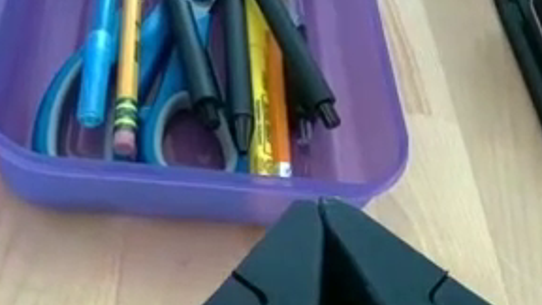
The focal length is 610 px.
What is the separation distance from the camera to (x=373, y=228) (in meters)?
0.091

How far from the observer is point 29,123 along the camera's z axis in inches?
8.76

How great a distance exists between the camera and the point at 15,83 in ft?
0.752

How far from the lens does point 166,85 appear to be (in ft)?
0.775

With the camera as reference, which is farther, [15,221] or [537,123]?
[537,123]

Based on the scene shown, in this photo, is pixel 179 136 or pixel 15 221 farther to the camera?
pixel 179 136

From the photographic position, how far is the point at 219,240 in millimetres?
219

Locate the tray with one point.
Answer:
(375, 168)

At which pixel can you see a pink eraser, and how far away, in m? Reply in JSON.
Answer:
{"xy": [125, 144], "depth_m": 0.214}

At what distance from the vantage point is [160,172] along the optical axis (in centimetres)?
19.1

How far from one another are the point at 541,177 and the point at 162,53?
6.99 inches

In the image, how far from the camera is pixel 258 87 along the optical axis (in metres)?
0.241

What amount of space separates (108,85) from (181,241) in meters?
0.067

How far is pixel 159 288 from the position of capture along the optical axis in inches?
8.01

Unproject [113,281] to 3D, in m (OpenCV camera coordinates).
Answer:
(-0.052, 0.042, 0.200)

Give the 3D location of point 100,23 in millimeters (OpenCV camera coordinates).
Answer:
(-69, -52, 240)

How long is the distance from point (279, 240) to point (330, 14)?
21.8 centimetres

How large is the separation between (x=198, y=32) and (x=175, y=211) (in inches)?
3.08
